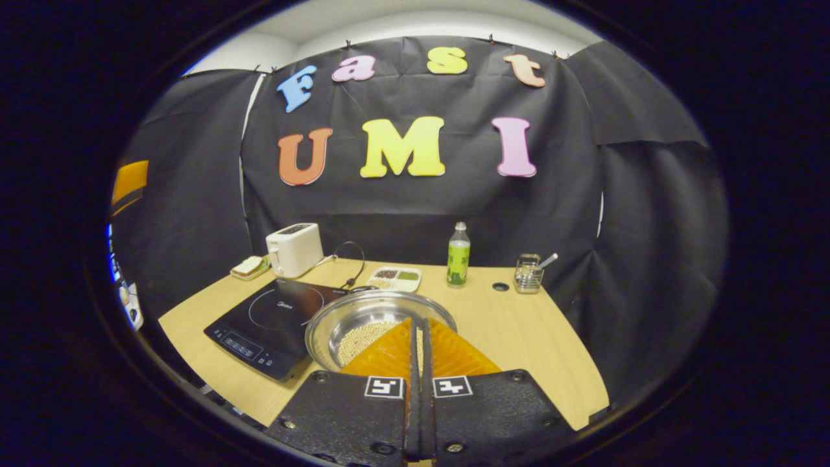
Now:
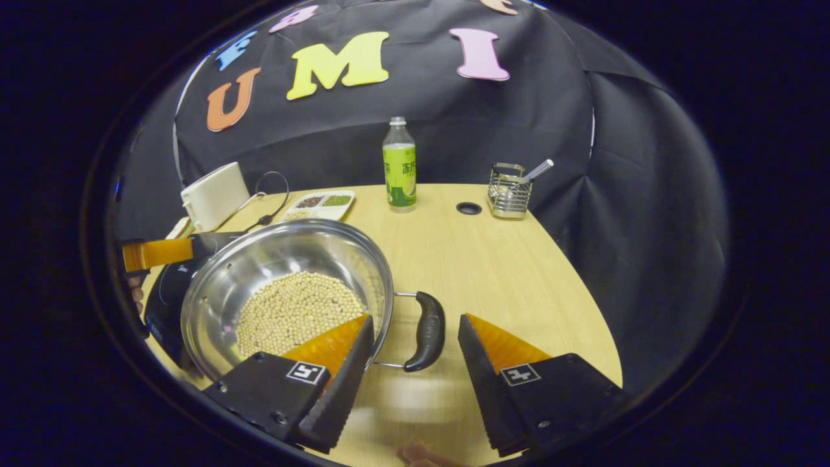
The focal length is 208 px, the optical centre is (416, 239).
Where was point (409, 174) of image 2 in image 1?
[465, 264]
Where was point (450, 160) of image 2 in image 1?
[488, 245]
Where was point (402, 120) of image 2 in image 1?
[463, 226]
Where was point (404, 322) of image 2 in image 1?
hidden
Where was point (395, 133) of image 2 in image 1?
[457, 235]
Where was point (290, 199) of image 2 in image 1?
[367, 267]
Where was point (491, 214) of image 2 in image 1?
[515, 290]
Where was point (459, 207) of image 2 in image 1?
[494, 286]
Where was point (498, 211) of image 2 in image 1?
[521, 288]
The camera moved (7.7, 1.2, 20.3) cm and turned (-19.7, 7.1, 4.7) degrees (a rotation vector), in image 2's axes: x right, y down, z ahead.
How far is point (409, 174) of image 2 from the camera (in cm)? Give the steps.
Match in image 1: (465, 264)
Lens distortion: too large to triangulate
Estimated depth ≈ 38.3 cm
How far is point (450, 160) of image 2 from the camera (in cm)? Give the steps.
Match in image 1: (488, 245)
Lens distortion: too large to triangulate
Estimated depth ≈ 62.4 cm
